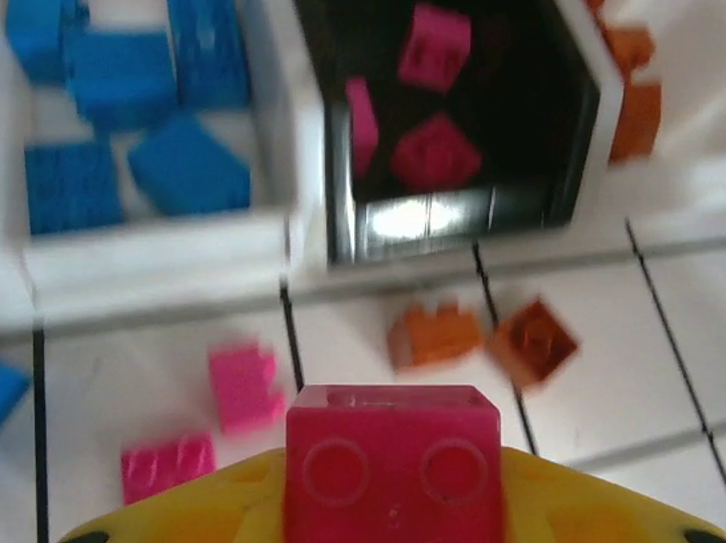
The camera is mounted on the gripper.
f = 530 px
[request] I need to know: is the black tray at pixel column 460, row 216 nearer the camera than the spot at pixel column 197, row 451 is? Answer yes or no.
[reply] No.
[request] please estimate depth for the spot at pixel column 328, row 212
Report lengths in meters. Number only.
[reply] 0.204
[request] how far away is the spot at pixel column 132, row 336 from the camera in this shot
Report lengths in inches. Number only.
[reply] 8.6
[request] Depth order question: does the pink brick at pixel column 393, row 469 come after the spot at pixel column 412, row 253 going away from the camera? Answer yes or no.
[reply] No.
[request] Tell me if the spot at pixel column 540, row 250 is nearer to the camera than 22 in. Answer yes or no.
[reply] Yes.
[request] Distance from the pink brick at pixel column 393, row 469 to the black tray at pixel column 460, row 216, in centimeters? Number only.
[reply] 16.8
